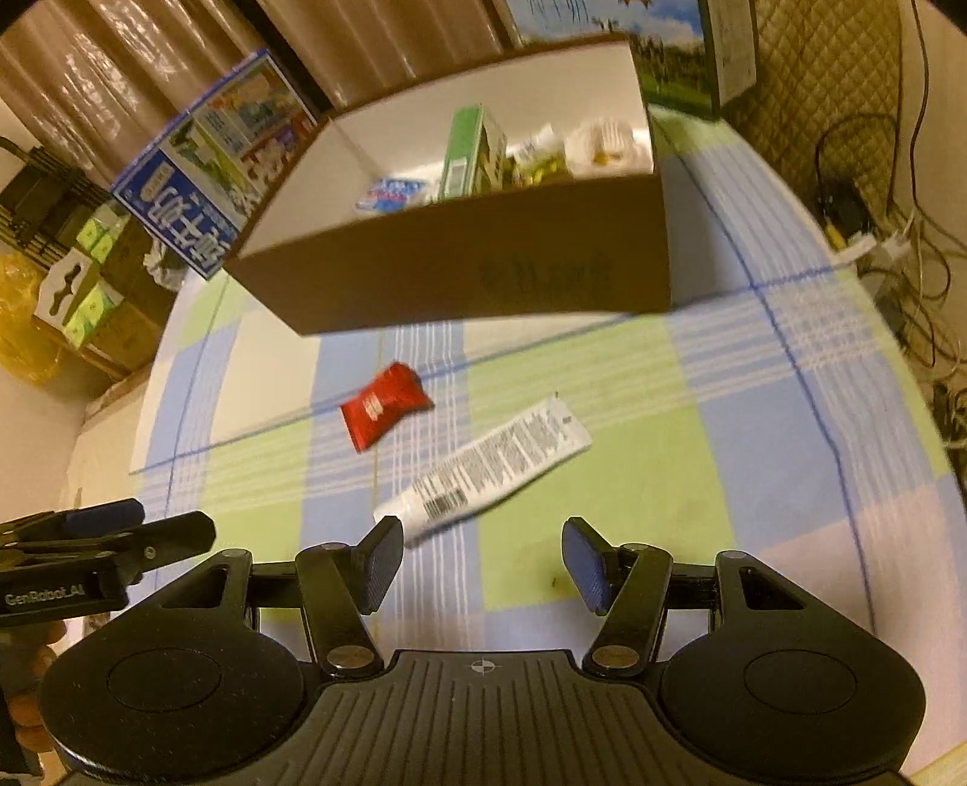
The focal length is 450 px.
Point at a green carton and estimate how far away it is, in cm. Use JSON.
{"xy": [468, 158], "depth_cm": 33.6}
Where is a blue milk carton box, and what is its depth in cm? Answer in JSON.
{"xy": [205, 176], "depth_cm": 45.6}
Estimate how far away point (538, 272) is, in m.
0.28
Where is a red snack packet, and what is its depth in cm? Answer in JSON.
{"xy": [383, 405], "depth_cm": 31.9}
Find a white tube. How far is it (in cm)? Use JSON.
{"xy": [483, 465], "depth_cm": 27.8}
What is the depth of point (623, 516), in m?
0.24
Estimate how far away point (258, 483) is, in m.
0.36
